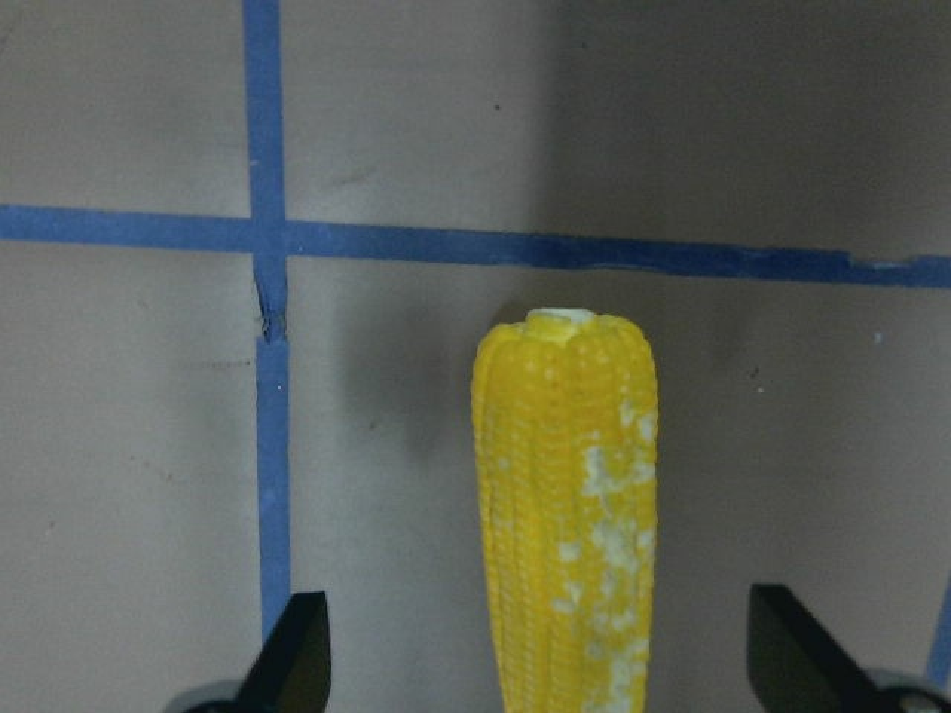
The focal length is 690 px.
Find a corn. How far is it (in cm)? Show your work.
Location: (562, 379)
Endpoints: (480, 510), (654, 510)
Size in the image = 654 - 480 = 174 px
True size: about 4.4 cm
Depth = focal length * true size / size in the image = 690 * 4.4 / 174 = 17.4 cm
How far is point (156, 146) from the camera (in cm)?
17.2
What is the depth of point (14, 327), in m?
0.18
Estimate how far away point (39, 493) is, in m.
0.20
